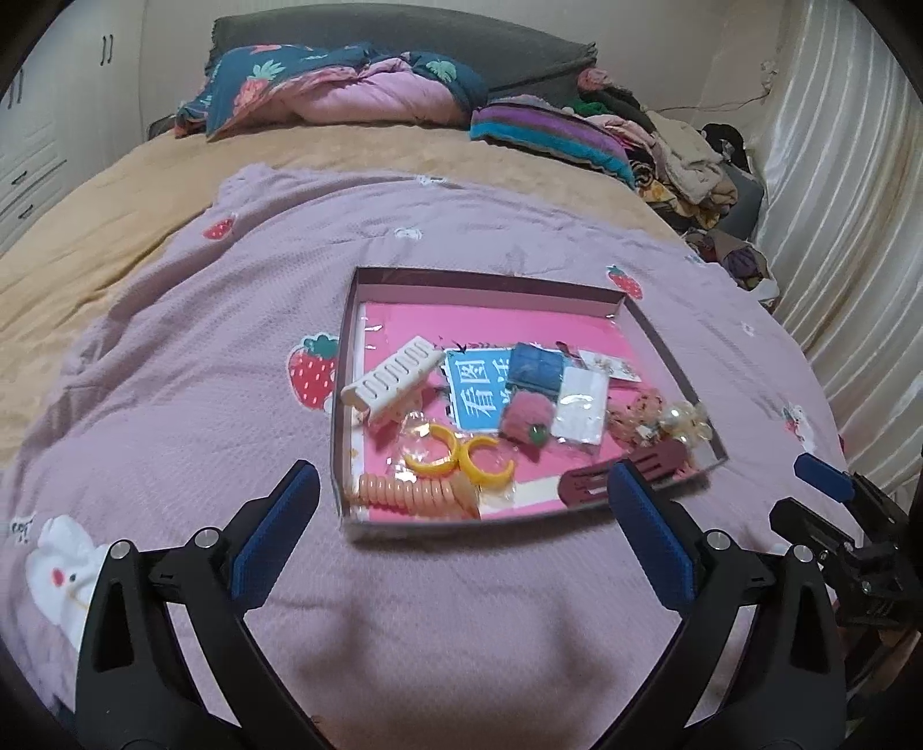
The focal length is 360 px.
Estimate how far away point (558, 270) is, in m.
0.438
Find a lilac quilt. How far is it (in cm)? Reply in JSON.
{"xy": [524, 636], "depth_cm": 16.1}
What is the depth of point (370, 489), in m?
0.195
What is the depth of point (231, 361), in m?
0.243
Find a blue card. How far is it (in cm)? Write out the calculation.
Position in the image: (476, 373)
Opposite edges: (450, 390), (507, 390)
Size in the image = 507 - 450 = 57 px
Real size ≈ 4.6 cm
Depth = focal length * real size / size in the image = 360 * 4.6 / 57 = 29.1 cm
